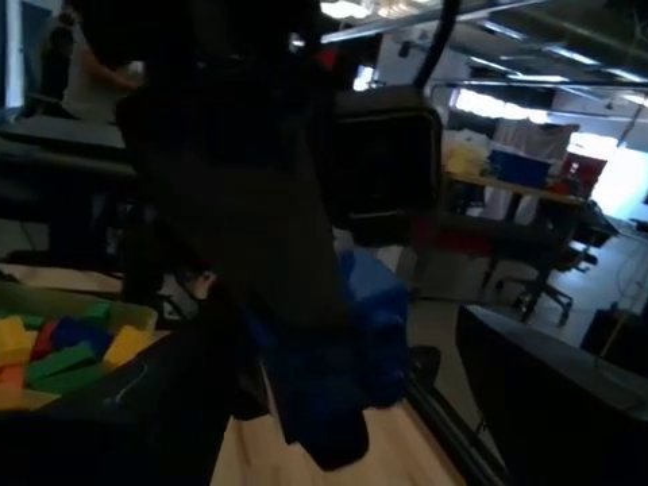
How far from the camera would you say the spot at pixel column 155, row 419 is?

0.064 m

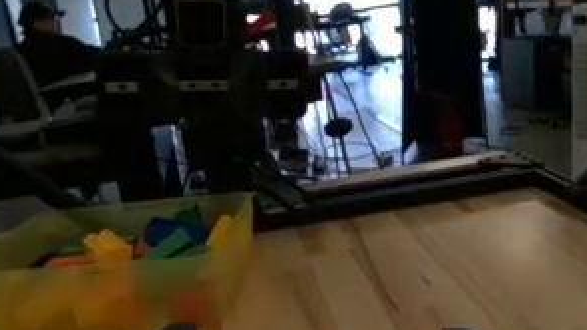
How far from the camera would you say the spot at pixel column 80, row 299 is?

0.540 m

